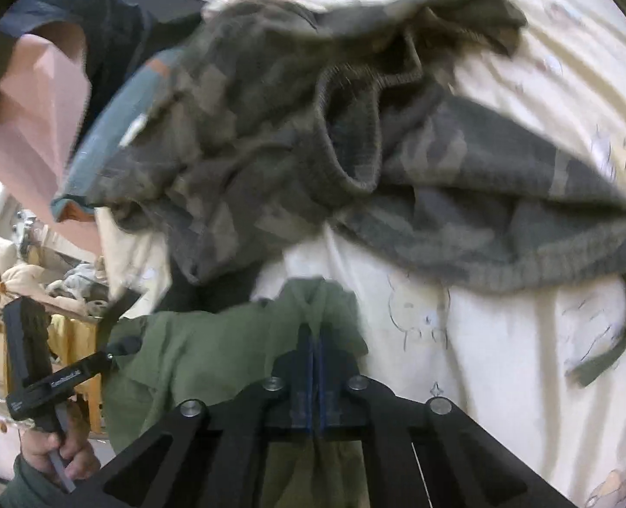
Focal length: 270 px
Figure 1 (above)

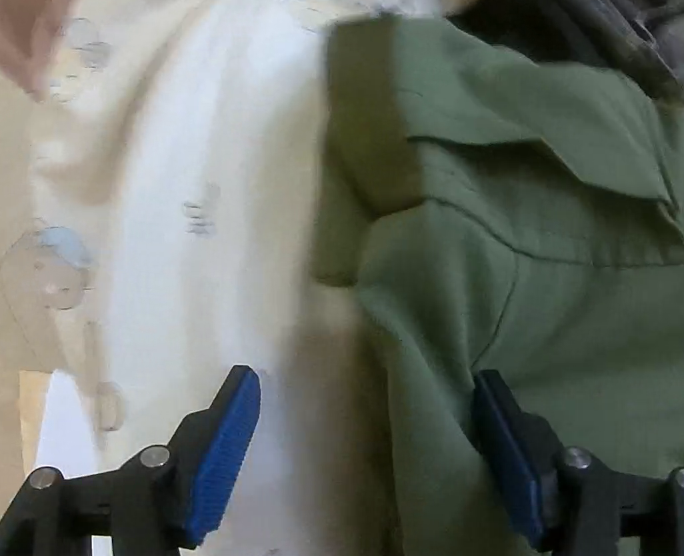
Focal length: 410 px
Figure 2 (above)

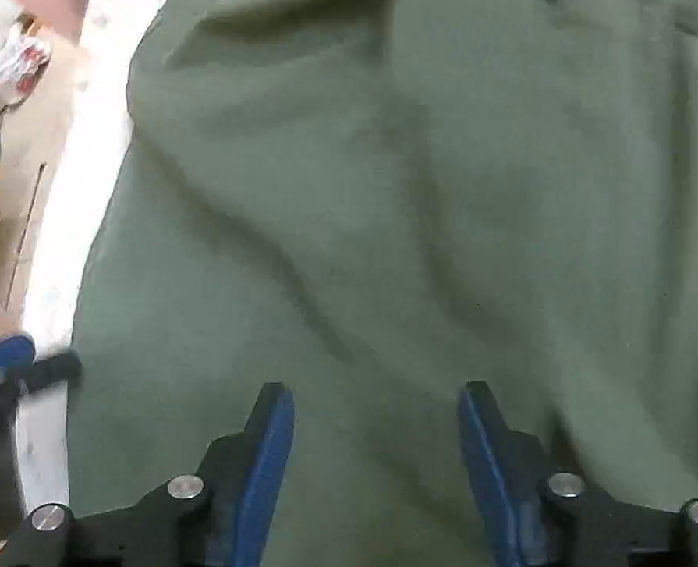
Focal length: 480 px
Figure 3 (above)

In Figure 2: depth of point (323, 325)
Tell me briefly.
0.132 m, roughly.
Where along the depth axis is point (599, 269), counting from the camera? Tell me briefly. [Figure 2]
Close to 0.112 m.
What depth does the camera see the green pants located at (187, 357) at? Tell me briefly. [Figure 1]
The camera is 0.144 m from the green pants located at (187, 357).
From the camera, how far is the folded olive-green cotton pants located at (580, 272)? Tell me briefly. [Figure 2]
0.112 m.
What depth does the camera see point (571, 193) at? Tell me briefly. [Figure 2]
Roughly 0.110 m from the viewpoint.
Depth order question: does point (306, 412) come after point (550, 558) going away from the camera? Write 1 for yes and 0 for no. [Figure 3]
1
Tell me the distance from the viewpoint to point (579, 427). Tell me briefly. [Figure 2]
Its depth is about 0.108 m.
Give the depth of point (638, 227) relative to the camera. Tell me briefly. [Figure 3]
Its depth is about 0.178 m.
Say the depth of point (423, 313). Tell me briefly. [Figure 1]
Approximately 0.127 m.
